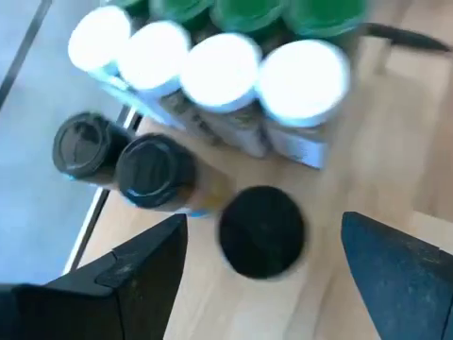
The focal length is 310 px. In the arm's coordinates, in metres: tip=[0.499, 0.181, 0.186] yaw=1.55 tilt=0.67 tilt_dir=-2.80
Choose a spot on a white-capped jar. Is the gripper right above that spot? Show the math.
White-capped jar: at (305, 69)
Going straight down, the gripper lands at: (305, 245)
Error right in the picture ≈ 0.016 m
Error up in the picture ≈ 0.078 m
Picture right, in the arm's axes = (cos(yaw), sin(yaw)) = (cos(1.55), sin(1.55)) = (0.021, 1.000)
Picture up, in the arm's axes = (-sin(yaw), cos(yaw)) = (-1.000, 0.021)
Move = error right × picture right + error up × picture up = 0.016 × (0.021, 1.000) + 0.078 × (-1.000, 0.021) = (-0.078, 0.018) m
New position = tip + move = (0.499, 0.181) + (-0.078, 0.018) = (0.421, 0.199) m
Length of the move = √((-0.078)² + 0.018²) = 0.080 m
Lined up (within 0.02 m)? 0.080 ≥ 0.02, so no
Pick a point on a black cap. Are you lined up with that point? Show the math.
Black cap: at (156, 163)
Going straight down, the gripper lands at: (305, 245)
Error right in the picture ≈ -0.063 m
Error up in the picture ≈ 0.037 m
Picture right, in the arm's axes = (cos(yaw), sin(yaw)) = (cos(1.55), sin(1.55)) = (0.021, 1.000)
Picture up, in the arm's axes = (-sin(yaw), cos(yaw)) = (-1.000, 0.021)
Move = error right × picture right + error up × picture up = -0.063 × (0.021, 1.000) + 0.037 × (-1.000, 0.021) = (-0.038, -0.062) m
New position = tip + move = (0.499, 0.181) + (-0.038, -0.062) = (0.461, 0.119) m
Length of the move = √((-0.038)² + (-0.062)²) = 0.073 m
Lined up (within 0.02 m)? 0.073 ≥ 0.02, so no
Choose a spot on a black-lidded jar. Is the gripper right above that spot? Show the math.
Black-lidded jar: at (91, 138)
Going straight down, the gripper lands at: (305, 245)
Error right in the picture ≈ -0.108 m
Error up in the picture ≈ 0.057 m
Picture right, in the arm's axes = (cos(yaw), sin(yaw)) = (cos(1.55), sin(1.55)) = (0.021, 1.000)
Picture up, in the arm's axes = (-sin(yaw), cos(yaw)) = (-1.000, 0.021)
Move = error right × picture right + error up × picture up = -0.108 × (0.021, 1.000) + 0.057 × (-1.000, 0.021) = (-0.059, -0.107) m
New position = tip + move = (0.499, 0.181) + (-0.059, -0.107) = (0.440, 0.074) m
Length of the move = √((-0.059)² + (-0.107)²) = 0.122 m
Lined up (within 0.02 m)? 0.122 ≥ 0.02, so no
